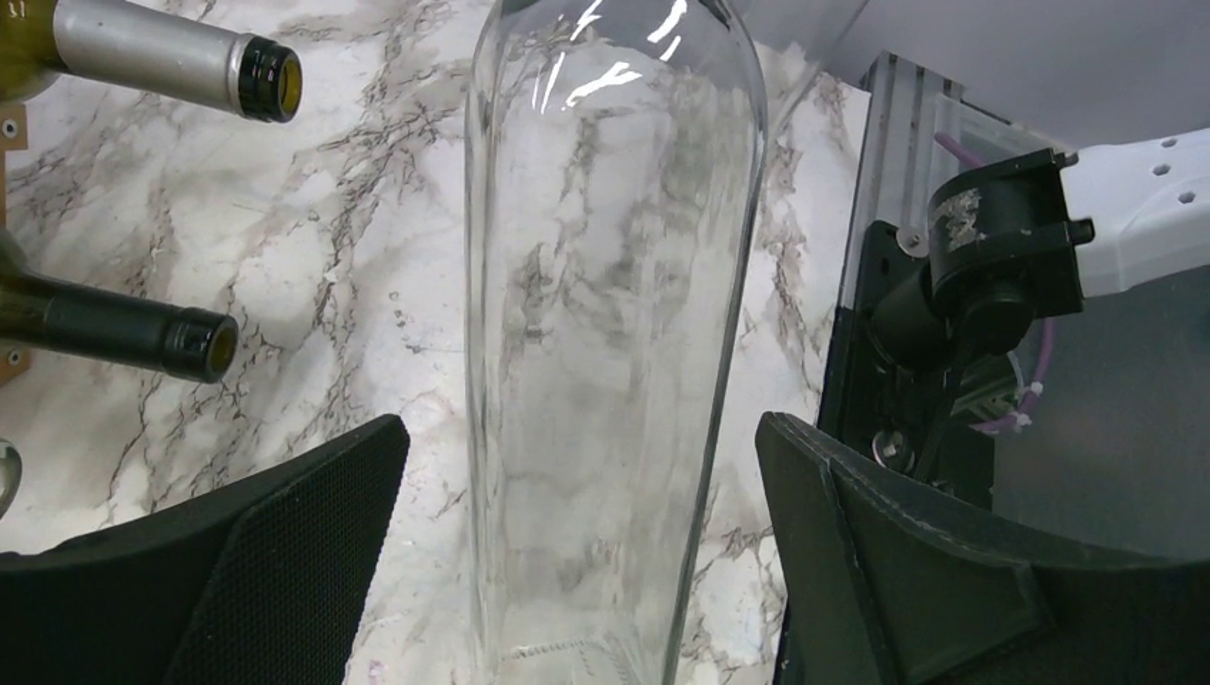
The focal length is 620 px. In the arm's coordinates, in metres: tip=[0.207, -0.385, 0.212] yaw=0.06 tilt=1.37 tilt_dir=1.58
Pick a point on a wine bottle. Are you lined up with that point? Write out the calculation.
Wine bottle: pixel (112, 42)
Where the gripper would land if it went straight down: (507, 562)
Error right in the image ≈ -0.156 m
Error up in the image ≈ 0.136 m
Image right, in the arm's axes = (cos(yaw), sin(yaw)) = (cos(0.06), sin(0.06)) = (0.998, 0.060)
Image up, in the arm's axes = (-sin(yaw), cos(yaw)) = (-0.060, 0.998)
Move = error right × image right + error up × image up = -0.156 × (0.998, 0.060) + 0.136 × (-0.060, 0.998) = (-0.164, 0.126) m
Goal = tip + move = (0.207, -0.385) + (-0.164, 0.126) = (0.043, -0.259) m
Length of the move = √((-0.164)² + 0.126²) = 0.207 m
Lined up (within 0.02 m)? 0.207 ≥ 0.02, so no
